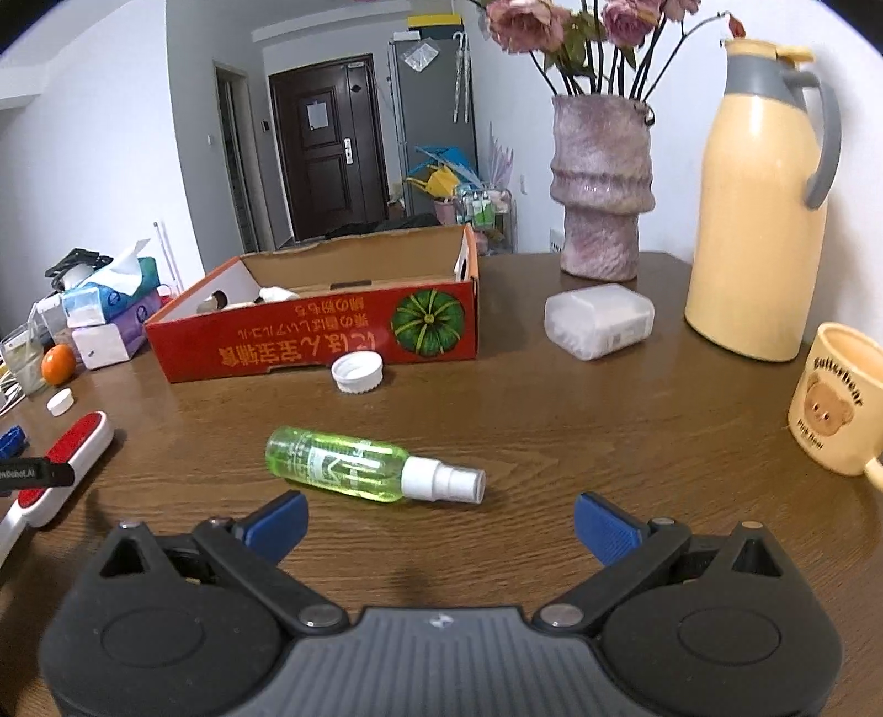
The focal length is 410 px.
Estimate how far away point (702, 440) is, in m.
0.24
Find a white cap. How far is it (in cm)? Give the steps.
Position in the image: (427, 479)
Edges: (402, 476), (484, 487)
Apparent span = sqrt((484 - 402)^2 + (487 - 476)^2) = 83 px
Physical span: about 4.3 cm
Distance = focal length * physical span / apparent span = 410 * 4.3 / 83 = 21.2 cm
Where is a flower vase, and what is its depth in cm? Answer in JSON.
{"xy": [602, 170], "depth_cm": 40.2}
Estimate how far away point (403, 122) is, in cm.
246.0
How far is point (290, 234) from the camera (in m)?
4.34
